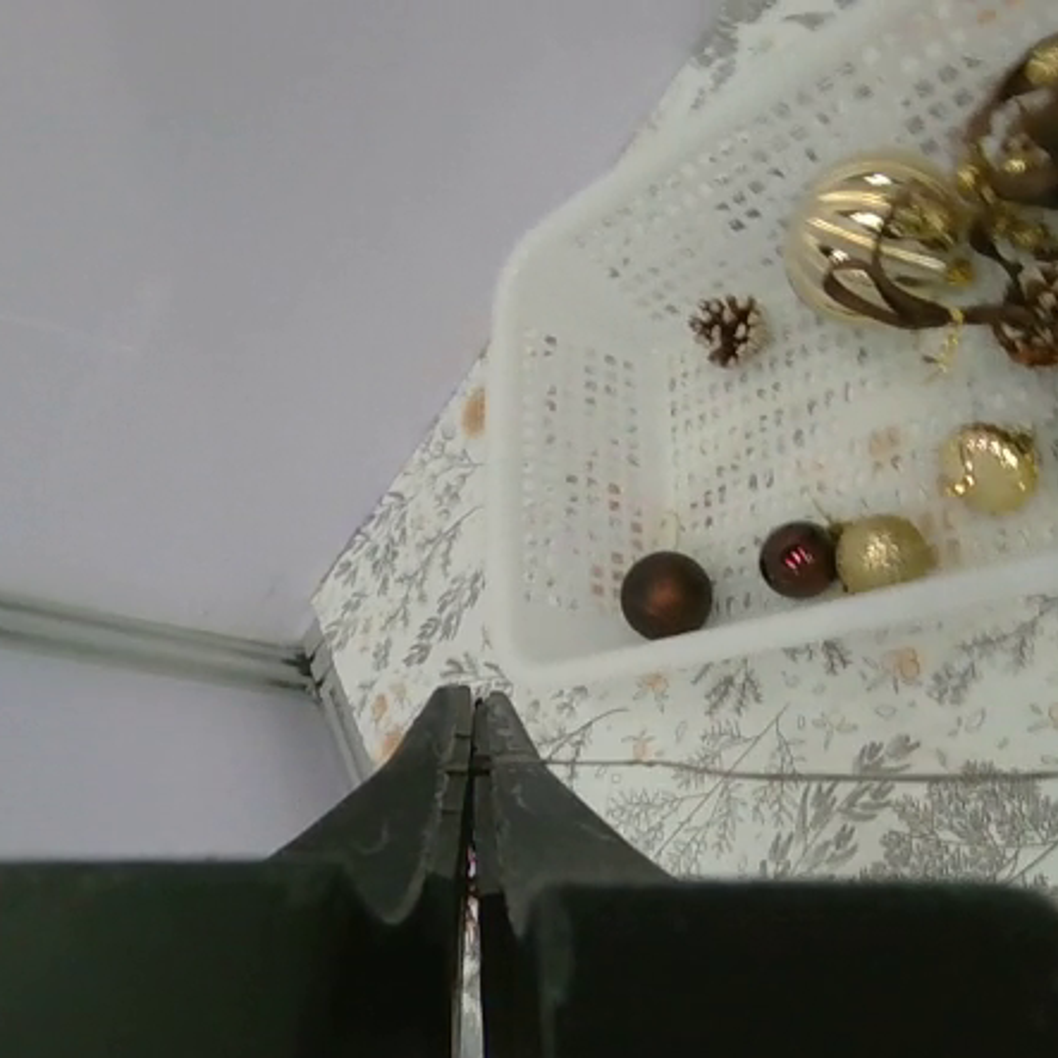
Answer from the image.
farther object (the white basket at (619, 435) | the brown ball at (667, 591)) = white basket
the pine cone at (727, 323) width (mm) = 33
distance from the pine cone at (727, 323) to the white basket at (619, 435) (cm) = 9.0
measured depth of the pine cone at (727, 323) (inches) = 19.2
